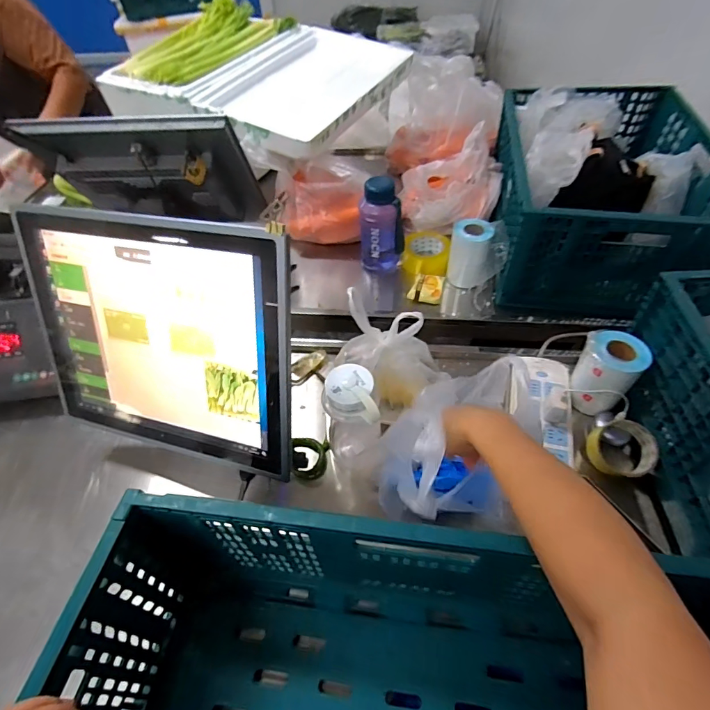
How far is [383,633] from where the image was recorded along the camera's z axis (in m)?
0.51

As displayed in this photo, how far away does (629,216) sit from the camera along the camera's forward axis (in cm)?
68.9

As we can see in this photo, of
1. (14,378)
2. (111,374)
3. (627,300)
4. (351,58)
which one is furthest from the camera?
(351,58)

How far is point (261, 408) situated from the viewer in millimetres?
520

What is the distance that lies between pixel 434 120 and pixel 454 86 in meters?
0.10

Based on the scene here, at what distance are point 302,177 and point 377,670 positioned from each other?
3.310 ft

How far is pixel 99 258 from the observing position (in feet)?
1.70

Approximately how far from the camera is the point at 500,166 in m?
1.07

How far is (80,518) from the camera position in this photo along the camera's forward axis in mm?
656

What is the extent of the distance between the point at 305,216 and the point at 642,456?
813 mm

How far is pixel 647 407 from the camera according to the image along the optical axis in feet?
2.12

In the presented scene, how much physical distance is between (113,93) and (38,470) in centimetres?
95.2

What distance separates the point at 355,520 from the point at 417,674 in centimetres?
25.5

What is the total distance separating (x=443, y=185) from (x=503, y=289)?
14.08 inches

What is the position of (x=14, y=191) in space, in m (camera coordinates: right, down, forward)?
(-1.132, -0.543, 1.353)

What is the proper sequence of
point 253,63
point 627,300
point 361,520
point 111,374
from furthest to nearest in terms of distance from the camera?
point 253,63 > point 627,300 > point 111,374 > point 361,520

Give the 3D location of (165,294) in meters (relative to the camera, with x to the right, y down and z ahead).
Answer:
(-0.234, -0.074, 0.501)

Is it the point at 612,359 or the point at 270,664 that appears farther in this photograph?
the point at 612,359

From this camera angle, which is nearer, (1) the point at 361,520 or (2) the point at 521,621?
(1) the point at 361,520

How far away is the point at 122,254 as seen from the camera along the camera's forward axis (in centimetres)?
50.1

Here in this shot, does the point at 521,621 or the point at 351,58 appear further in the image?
the point at 351,58

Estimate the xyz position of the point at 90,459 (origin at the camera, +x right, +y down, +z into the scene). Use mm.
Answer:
(-448, 177, 687)

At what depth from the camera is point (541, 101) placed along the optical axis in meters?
0.97
